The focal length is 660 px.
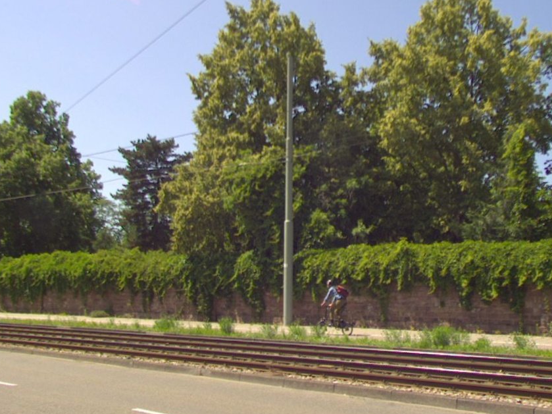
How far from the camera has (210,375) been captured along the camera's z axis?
1112 centimetres

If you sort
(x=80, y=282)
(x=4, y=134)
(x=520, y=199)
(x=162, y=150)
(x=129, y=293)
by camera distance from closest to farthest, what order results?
(x=520, y=199) → (x=129, y=293) → (x=80, y=282) → (x=4, y=134) → (x=162, y=150)

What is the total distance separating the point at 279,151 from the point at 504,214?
31.6 ft

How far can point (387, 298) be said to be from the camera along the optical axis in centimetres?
2349

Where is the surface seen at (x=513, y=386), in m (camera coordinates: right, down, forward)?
(3.53, 2.57, 9.54)

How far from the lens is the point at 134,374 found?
1123cm

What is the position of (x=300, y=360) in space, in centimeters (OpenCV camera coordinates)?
(53, 323, 1403)

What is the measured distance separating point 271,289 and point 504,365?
14964mm

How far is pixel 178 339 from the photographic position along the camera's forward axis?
18.9m

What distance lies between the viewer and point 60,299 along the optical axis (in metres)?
37.4

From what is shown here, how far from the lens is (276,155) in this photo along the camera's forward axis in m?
28.4

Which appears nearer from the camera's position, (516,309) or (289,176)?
(516,309)

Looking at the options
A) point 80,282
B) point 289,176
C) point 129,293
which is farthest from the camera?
point 80,282

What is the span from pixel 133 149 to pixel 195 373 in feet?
174

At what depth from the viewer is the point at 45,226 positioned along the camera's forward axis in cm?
5047

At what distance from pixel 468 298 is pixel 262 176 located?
33.6 ft

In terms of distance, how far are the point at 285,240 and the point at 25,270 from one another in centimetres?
2023

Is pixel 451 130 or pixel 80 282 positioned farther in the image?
pixel 80 282

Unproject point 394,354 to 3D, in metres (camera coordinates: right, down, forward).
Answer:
(2.80, 3.39, 15.30)

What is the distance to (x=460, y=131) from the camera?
28955 millimetres

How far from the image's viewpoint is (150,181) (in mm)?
63949

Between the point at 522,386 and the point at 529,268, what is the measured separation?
11387 mm

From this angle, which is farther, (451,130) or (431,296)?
(451,130)
